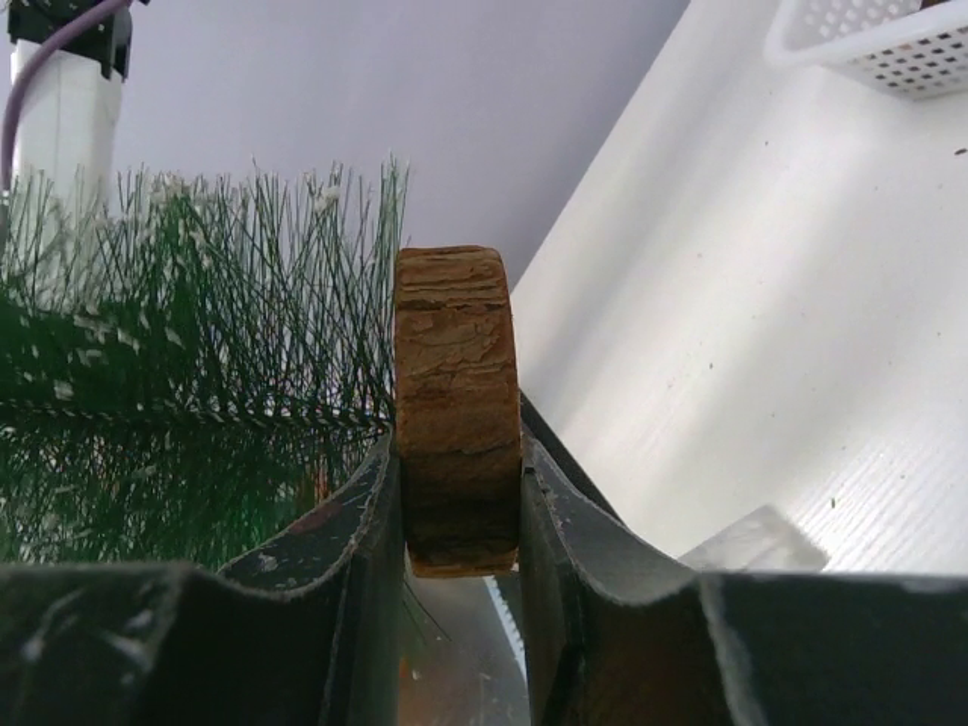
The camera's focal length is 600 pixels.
Tell me how wide the round wooden disc is. -> roughly 2.6 centimetres
From the camera, how far is the round wooden disc? -> roughly 12.5 centimetres
The round wooden disc @ 459,400 to the basket @ 905,52, how far? -> roughly 39.3 centimetres
I need the length of the round wooden disc. -> roughly 7.5 centimetres
how far away is the basket from the camera in this shot -> roughly 35.0 centimetres
